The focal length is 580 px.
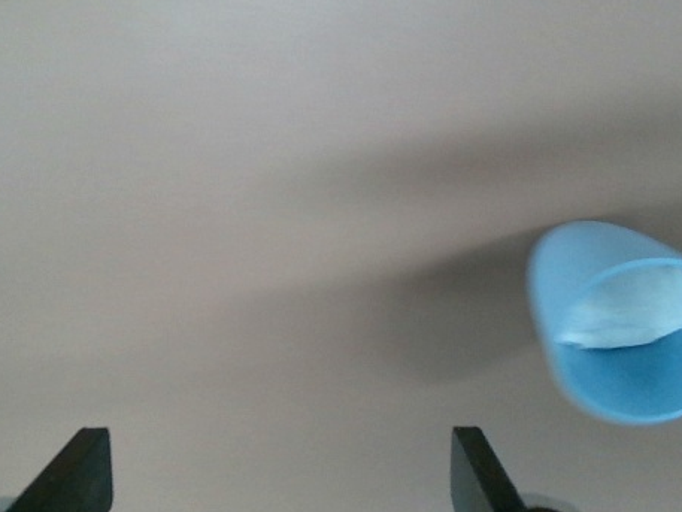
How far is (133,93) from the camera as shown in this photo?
0.34 meters

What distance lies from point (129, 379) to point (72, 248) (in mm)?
102

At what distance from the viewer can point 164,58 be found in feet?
1.09

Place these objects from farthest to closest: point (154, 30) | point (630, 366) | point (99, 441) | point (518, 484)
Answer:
1. point (518, 484)
2. point (154, 30)
3. point (630, 366)
4. point (99, 441)

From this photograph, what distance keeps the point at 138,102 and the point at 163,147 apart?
0.03m

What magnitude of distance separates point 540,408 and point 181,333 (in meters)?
0.24

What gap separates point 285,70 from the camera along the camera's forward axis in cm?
32.8

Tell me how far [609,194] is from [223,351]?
0.26 metres

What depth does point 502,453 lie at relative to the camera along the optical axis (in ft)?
1.31

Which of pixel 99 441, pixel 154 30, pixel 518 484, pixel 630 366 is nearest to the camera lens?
pixel 99 441

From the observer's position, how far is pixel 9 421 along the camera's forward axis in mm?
432

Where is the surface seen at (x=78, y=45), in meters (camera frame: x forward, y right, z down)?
(0.333, -0.158, -0.126)

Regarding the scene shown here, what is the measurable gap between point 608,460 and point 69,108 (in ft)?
1.36

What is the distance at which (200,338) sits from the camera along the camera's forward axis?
1.288 feet

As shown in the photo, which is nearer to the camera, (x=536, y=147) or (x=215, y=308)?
(x=536, y=147)

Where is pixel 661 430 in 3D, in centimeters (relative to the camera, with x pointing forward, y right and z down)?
(38.4, 20.6, 11.2)

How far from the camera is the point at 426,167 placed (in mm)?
340

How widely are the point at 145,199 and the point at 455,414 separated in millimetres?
247

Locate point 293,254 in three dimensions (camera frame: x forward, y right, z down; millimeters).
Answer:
(366, -30, -1)

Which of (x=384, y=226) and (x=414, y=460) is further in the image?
(x=414, y=460)

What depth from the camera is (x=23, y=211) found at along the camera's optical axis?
37.3cm

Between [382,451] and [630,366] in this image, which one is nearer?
[630,366]

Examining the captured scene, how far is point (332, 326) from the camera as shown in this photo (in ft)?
1.25
